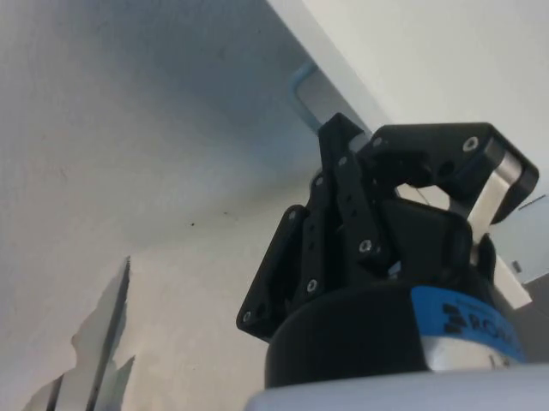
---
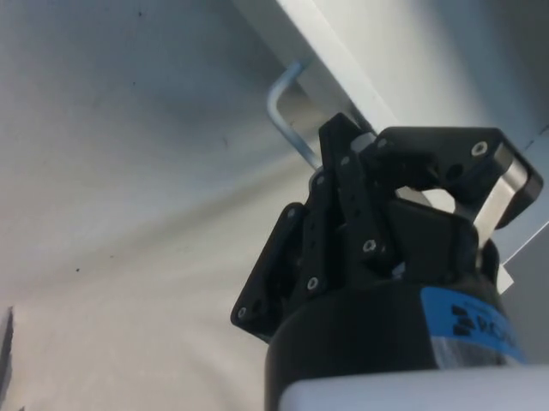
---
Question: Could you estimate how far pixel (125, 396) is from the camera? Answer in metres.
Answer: 0.592 m

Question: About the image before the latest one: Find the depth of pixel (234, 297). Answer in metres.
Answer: 0.560 m

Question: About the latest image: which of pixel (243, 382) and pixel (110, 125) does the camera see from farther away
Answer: pixel (243, 382)

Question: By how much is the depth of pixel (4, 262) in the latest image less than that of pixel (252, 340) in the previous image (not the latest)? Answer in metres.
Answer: 0.103 m

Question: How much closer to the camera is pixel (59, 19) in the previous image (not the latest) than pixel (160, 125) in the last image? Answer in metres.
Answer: 0.096 m

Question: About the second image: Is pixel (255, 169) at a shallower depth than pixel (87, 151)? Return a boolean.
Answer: false

